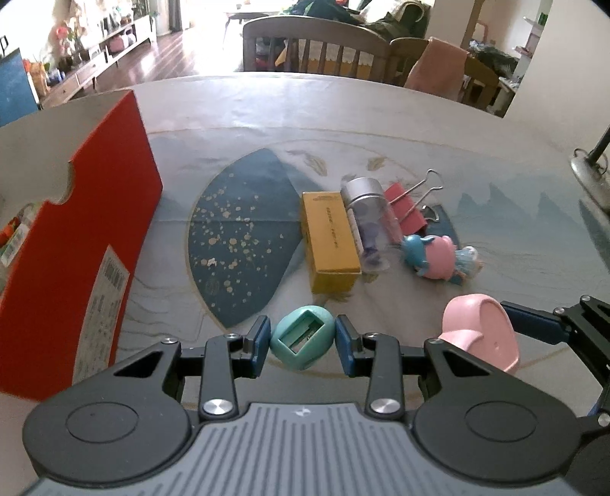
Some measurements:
From the camera's viewpoint, the farther of the teal pencil sharpener located at (305, 343) and the red binder clip located at (408, 210) is the red binder clip.
The pink pig toy located at (438, 259) has a depth from the camera of 0.20 m.
Measured from the camera, the silver lid located at (363, 187) is 0.22 m away.
Seen from the camera, the round table located at (267, 115) lies at a depth of 0.33 m.
Between the yellow box located at (329, 240) and the open red cardboard box located at (76, 236), the lens is nearest to the open red cardboard box.
From where the picture was taken, the point at (208, 335) is about 0.18 m away.
